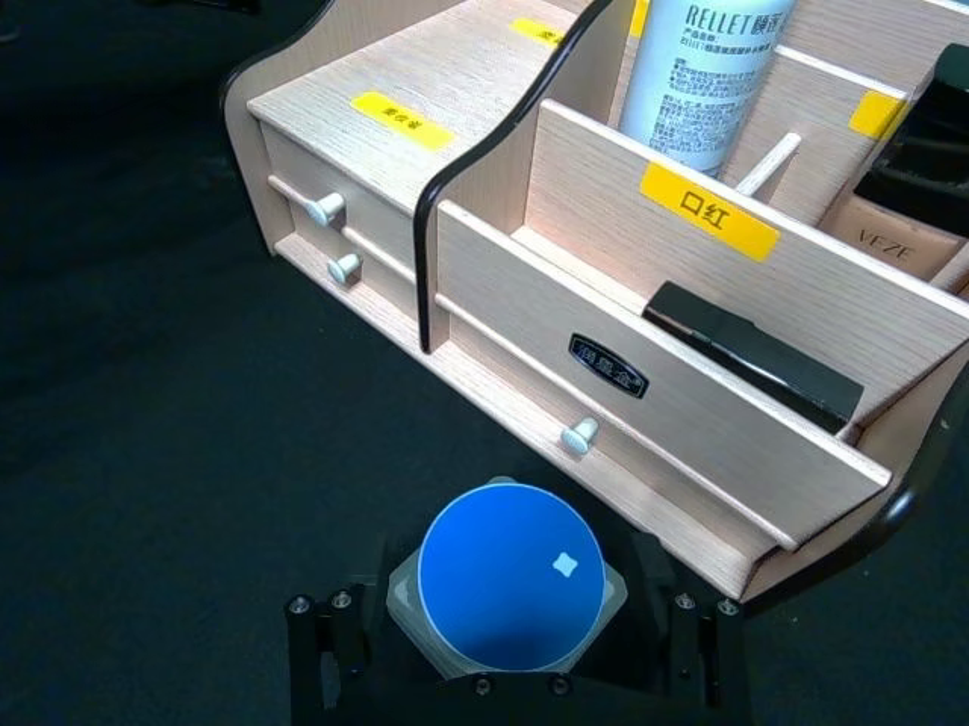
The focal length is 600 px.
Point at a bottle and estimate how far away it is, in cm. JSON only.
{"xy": [704, 53], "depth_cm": 18.5}
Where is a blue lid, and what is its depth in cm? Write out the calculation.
Position in the image: (509, 566)
Edges: (418, 576), (604, 576)
Span in the image = 604 - 418 = 186 px
True span ≈ 5.3 cm
Distance from the camera = focal length · true span / span in the image = 600 · 5.3 / 186 = 17.1 cm
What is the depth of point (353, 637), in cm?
12.8
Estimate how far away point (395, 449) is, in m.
0.251
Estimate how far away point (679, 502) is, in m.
0.228
